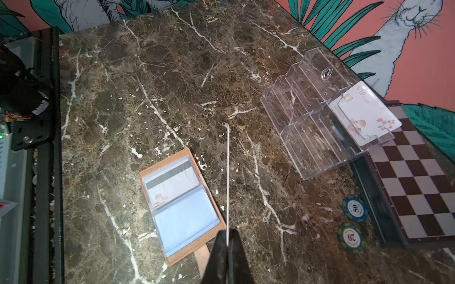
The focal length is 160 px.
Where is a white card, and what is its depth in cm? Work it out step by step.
Position in the image: (364, 115)
Edges: (347, 90), (381, 136)
Apparent size = sqrt((381 - 347)**2 + (136 - 90)**2) = 57 px
Actual size ~ 8.6 cm
Distance = focal length * actual size / apparent size = 160 * 8.6 / 57 = 24.1 cm
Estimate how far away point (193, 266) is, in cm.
24.8
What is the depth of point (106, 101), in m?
0.381
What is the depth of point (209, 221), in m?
0.265
